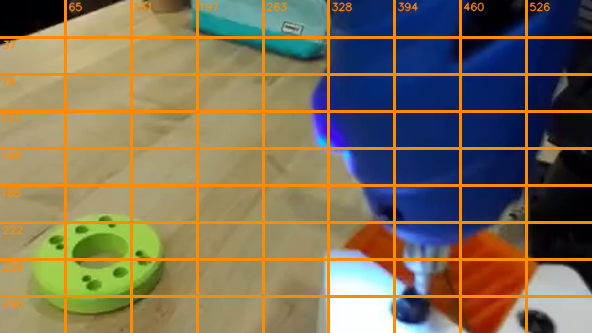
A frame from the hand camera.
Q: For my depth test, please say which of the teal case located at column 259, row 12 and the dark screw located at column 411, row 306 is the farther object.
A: My answer is the teal case.
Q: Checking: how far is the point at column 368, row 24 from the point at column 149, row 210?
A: I get 35.8 cm.
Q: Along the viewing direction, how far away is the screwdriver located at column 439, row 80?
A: Roughly 7.5 cm from the viewpoint.
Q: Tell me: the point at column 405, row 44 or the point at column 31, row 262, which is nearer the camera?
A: The point at column 405, row 44 is in front.
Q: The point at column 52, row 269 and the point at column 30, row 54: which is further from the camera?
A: Farther: the point at column 30, row 54
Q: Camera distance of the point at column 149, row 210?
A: 40.4 cm from the camera.
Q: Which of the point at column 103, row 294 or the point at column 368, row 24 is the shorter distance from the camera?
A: The point at column 368, row 24 is nearer.
